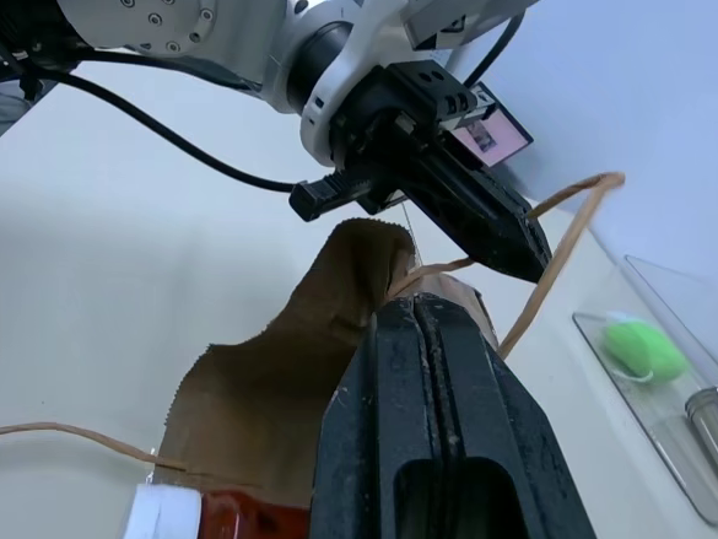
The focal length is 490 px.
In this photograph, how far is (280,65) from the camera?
225 millimetres

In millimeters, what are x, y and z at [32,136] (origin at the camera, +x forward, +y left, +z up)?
(392, 266, 108)

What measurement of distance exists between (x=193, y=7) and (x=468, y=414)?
0.692 ft

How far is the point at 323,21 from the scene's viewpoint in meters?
0.214

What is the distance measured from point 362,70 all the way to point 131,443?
0.671ft

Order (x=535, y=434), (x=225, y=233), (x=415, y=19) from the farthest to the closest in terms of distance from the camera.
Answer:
1. (x=225, y=233)
2. (x=415, y=19)
3. (x=535, y=434)

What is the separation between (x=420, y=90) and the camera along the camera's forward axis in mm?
195

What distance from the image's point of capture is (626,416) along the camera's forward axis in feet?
1.375

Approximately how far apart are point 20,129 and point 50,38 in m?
0.231

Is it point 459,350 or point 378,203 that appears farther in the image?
point 378,203

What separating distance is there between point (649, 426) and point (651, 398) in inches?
1.66

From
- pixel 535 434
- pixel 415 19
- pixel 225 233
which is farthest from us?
pixel 225 233

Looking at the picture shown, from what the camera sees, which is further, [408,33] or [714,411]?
[714,411]

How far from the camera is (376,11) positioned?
0.179 meters

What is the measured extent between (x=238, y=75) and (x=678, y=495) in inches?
17.02

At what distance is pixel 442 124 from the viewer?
0.201 meters

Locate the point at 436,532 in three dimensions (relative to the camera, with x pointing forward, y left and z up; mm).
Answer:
(62, -10, -34)

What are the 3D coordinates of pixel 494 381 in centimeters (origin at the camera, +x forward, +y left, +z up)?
(6.6, -1.9, -1.5)

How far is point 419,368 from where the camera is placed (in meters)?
0.068

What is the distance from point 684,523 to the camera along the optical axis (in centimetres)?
35.2

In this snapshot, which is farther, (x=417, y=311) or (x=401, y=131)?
(x=401, y=131)

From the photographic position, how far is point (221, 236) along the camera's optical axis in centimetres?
38.4

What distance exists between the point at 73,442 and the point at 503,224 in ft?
0.721
